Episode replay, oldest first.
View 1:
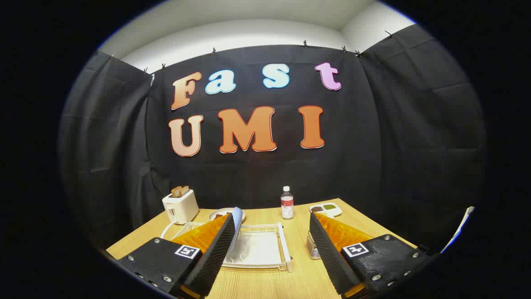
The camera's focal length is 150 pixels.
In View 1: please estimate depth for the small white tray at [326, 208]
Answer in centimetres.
66 centimetres
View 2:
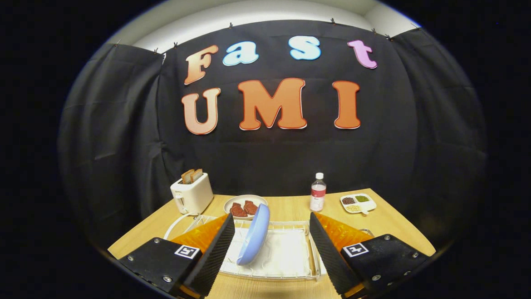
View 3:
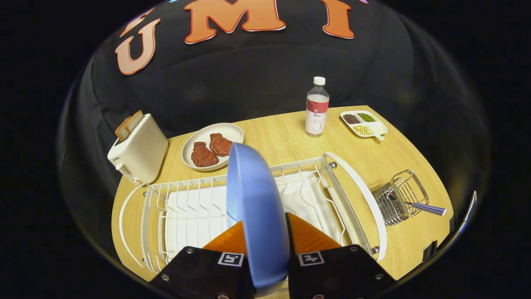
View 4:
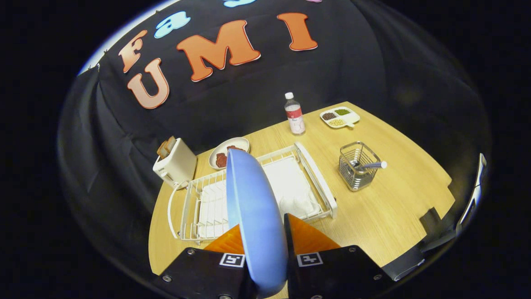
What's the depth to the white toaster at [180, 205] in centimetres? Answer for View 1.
54 centimetres
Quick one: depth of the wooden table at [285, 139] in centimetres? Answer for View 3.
42 centimetres
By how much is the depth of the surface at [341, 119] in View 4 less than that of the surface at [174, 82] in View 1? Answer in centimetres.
32 centimetres
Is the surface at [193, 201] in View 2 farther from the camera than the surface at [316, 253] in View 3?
yep
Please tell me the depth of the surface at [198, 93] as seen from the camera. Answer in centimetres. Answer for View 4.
62 centimetres
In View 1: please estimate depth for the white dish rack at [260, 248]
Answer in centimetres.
40 centimetres
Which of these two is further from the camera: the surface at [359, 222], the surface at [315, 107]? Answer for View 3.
the surface at [315, 107]
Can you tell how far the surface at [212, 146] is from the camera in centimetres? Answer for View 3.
40 centimetres
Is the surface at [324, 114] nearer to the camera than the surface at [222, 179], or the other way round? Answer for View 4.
the surface at [222, 179]
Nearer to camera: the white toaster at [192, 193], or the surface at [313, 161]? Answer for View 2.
the white toaster at [192, 193]
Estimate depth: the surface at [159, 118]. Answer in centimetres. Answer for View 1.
87 centimetres
